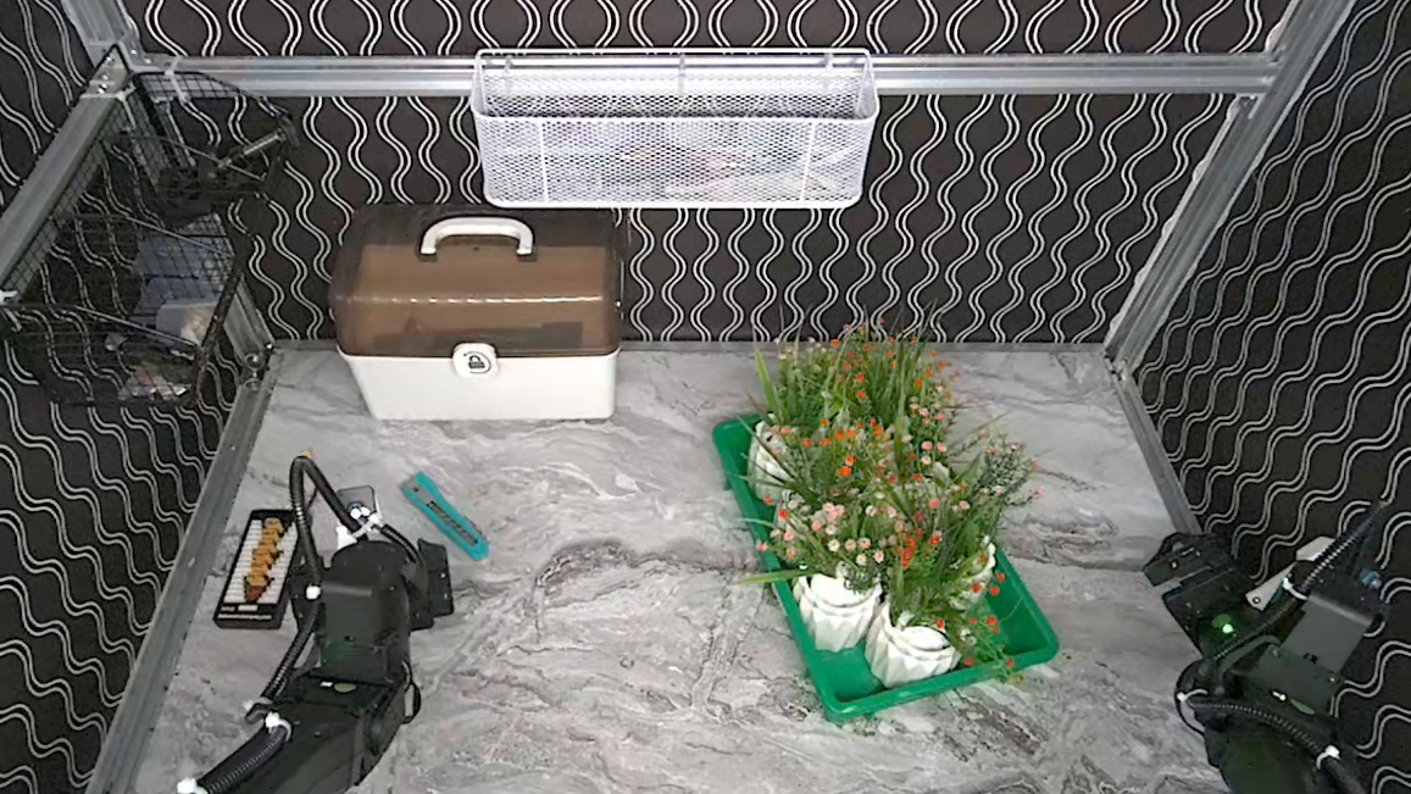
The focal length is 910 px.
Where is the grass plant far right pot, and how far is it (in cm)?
(932, 611), 88.5 cm
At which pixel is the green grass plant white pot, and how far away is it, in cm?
(804, 398), 100.5 cm
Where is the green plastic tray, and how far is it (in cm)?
(1014, 629), 95.0 cm
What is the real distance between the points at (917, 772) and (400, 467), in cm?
66.8
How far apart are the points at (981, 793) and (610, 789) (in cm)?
35.2
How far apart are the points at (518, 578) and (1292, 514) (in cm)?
80.7
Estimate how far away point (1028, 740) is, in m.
0.90
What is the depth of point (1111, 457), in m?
1.11
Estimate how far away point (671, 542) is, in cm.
104.0
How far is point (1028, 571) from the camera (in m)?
1.02
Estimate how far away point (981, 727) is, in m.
0.90
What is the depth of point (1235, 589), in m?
0.76
